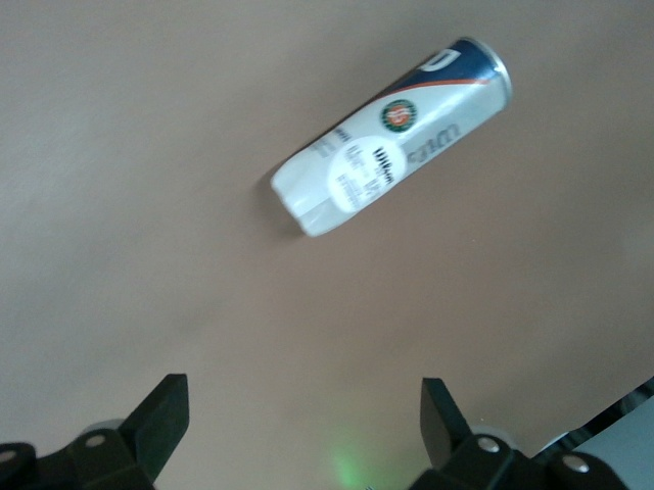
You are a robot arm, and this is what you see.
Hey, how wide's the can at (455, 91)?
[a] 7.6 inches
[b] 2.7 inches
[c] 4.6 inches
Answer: [b]
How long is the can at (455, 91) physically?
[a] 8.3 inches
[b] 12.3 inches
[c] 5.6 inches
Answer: [a]
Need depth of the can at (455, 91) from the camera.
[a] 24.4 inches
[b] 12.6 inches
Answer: [b]
